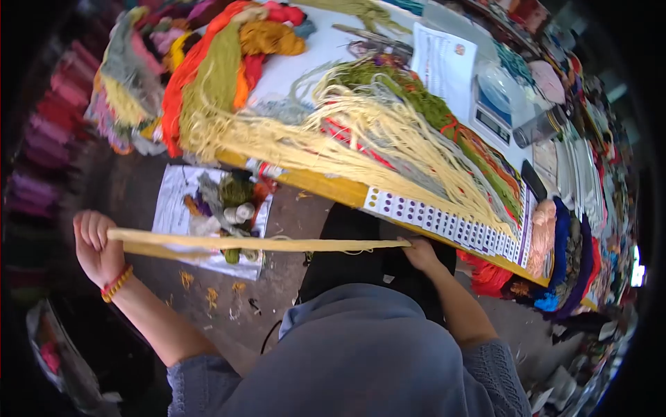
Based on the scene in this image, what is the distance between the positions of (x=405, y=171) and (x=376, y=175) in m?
0.060

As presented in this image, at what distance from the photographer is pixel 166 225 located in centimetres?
95.9

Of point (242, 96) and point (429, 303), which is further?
point (429, 303)

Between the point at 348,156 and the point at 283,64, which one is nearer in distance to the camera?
the point at 348,156

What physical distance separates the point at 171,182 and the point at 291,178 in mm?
1047

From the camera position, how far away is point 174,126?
1.129 ft

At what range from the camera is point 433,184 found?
1.290ft

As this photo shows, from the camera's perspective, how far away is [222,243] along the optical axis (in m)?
0.260

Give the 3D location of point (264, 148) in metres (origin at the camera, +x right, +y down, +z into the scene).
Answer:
(-0.117, -0.131, 0.386)

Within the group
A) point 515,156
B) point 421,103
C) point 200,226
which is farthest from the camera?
point 200,226

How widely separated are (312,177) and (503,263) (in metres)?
0.510

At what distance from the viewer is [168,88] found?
1.032 feet

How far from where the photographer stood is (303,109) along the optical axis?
1.356ft

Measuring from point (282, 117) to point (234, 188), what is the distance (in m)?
0.696

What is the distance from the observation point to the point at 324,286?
1.643 feet

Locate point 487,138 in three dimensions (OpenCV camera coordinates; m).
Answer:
(0.427, -0.204, 0.417)

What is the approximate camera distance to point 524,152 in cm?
43.2

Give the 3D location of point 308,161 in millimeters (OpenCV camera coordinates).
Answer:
(-31, -102, 387)

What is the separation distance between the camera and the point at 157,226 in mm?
948

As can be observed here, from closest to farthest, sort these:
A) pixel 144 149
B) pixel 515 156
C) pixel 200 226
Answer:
1. pixel 515 156
2. pixel 144 149
3. pixel 200 226

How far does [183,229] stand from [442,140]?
1208mm

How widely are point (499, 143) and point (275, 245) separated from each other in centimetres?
60.4

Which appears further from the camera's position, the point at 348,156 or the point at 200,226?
the point at 200,226
